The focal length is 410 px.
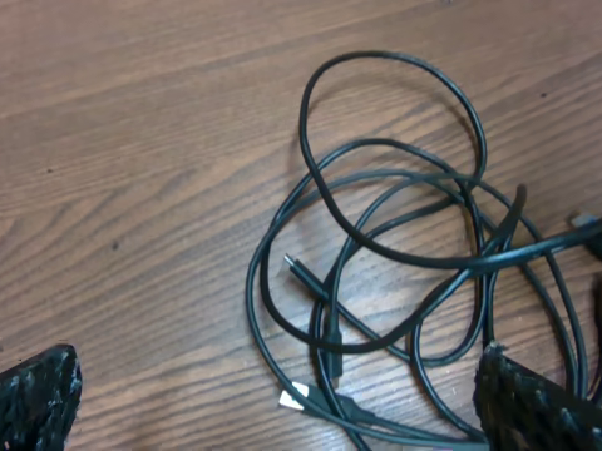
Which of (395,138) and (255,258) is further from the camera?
(395,138)

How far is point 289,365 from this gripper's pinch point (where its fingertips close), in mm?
135

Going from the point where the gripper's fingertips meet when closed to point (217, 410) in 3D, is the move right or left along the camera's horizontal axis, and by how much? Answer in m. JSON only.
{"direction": "left", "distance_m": 0.039}

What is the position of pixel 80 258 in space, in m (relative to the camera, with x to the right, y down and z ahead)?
(-0.136, 0.020, 0.245)

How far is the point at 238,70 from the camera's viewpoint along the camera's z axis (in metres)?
0.313

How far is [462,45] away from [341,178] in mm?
163

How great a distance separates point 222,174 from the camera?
27.3 cm

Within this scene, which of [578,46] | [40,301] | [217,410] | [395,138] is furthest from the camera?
[578,46]

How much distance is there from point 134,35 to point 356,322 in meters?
0.285

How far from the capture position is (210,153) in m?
0.280

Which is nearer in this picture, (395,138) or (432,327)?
(432,327)

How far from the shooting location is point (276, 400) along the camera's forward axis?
21.6cm

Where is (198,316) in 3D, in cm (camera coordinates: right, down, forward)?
(-5.9, 5.2, 23.3)

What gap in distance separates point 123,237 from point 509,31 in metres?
0.339

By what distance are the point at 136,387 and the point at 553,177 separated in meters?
0.293

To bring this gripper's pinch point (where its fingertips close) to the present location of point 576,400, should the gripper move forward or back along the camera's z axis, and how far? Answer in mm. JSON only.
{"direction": "back", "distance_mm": 23}

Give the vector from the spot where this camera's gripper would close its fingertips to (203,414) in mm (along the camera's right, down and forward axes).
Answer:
(-46, 65, 116)

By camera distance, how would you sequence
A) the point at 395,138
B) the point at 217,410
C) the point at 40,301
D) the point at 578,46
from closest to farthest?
the point at 217,410
the point at 40,301
the point at 395,138
the point at 578,46

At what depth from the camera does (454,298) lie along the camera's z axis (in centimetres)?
24.2

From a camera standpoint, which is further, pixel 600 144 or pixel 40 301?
pixel 600 144

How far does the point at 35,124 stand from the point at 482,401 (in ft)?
1.061

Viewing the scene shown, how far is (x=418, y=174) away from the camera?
27.5 cm

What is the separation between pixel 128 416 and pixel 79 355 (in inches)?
1.76

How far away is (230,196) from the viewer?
0.266 m

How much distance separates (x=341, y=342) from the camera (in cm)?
22.6

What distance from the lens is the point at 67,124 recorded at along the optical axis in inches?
11.31

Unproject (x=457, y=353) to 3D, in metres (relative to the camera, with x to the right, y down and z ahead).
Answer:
(0.085, 0.071, 0.226)
